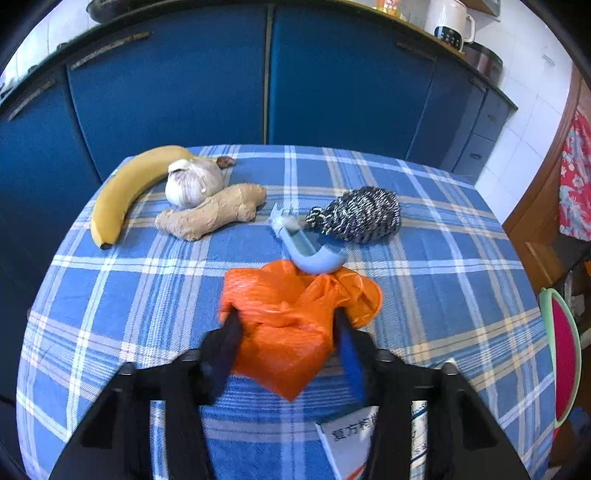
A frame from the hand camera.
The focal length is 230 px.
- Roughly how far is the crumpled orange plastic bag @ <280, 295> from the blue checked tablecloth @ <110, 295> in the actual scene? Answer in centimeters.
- 13.3 centimetres
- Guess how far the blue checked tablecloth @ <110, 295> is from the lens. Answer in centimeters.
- Maybe 13.1 centimetres.
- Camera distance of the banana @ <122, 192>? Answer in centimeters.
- The depth is 16.8 centimetres.
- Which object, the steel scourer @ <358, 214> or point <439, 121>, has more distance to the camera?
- Point <439, 121> is the more distant one.
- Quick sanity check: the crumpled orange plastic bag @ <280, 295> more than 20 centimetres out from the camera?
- no
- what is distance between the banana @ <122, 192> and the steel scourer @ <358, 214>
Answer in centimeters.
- Estimated: 20.9 centimetres.
